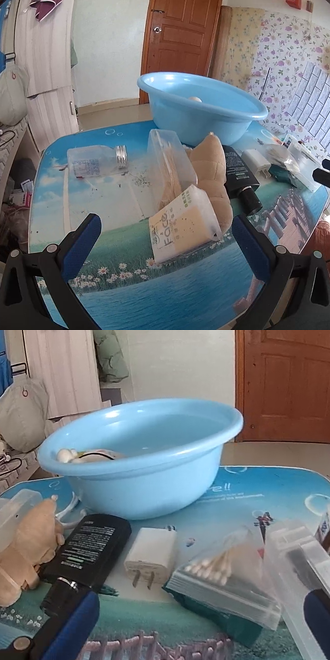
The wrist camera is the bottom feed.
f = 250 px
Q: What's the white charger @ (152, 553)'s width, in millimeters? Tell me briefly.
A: The span of the white charger @ (152, 553) from edge to edge is 40 millimeters.
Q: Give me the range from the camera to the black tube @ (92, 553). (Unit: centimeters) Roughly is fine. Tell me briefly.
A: Seen from the camera, the black tube @ (92, 553) lies at a depth of 21 centimeters.
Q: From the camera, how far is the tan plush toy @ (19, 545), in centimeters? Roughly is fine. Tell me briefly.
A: In this image, the depth of the tan plush toy @ (19, 545) is roughly 18 centimeters.
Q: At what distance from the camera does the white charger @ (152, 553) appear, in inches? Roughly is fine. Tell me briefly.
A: In camera coordinates, the white charger @ (152, 553) has a depth of 8 inches.
